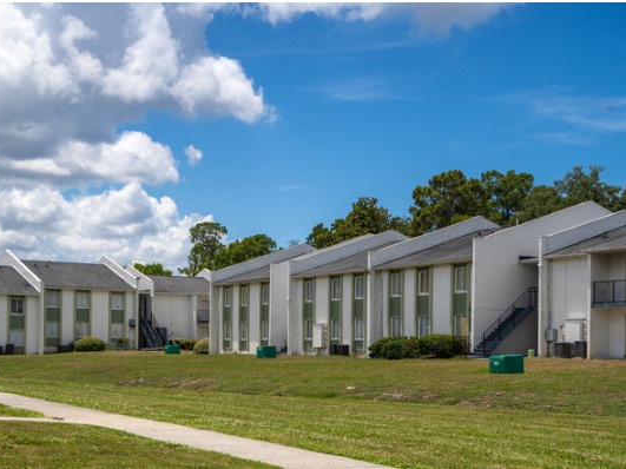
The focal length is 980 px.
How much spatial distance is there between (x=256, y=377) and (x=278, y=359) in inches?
640

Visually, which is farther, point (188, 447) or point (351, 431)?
point (351, 431)

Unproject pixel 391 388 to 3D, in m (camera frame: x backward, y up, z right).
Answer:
(-32.36, -5.05, 2.59)

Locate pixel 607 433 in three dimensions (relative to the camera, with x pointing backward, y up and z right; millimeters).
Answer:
(-19357, -3885, 5762)

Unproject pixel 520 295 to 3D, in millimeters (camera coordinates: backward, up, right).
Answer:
(-52645, -3236, 11050)

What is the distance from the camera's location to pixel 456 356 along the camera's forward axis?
50.4 metres

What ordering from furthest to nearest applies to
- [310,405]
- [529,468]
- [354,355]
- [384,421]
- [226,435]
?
1. [354,355]
2. [310,405]
3. [384,421]
4. [226,435]
5. [529,468]

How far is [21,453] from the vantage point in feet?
42.2

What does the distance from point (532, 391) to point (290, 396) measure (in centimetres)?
783

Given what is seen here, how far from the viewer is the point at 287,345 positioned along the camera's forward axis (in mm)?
67604

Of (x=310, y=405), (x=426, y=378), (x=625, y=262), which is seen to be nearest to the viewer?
(x=310, y=405)

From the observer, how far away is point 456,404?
2853 cm

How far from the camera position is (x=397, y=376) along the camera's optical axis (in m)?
35.9

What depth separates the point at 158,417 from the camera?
18.8 m

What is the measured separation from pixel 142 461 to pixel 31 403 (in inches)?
382

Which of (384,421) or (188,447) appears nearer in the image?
(188,447)

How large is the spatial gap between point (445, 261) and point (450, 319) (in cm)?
319

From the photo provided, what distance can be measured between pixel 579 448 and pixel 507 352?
35012 millimetres

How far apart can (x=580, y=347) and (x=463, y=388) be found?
18.0 metres

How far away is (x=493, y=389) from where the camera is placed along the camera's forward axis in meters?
30.4

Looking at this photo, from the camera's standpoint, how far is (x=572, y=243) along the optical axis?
5006 centimetres

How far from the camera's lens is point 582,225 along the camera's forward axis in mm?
50538

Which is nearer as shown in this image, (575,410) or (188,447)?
(188,447)
